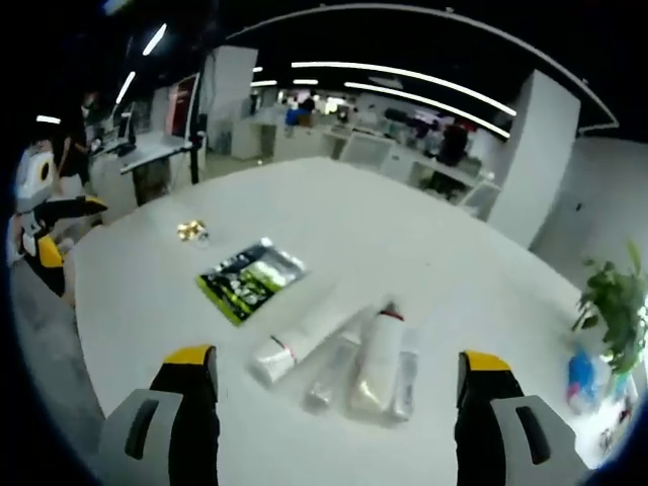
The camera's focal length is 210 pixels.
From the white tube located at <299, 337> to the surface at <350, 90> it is 480.1cm.
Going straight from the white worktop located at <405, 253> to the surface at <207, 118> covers 419.7cm.
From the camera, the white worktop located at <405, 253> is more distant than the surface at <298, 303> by 16.1cm.
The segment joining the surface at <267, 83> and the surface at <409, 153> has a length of 360.7cm.
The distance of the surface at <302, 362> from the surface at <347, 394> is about 6.5cm.
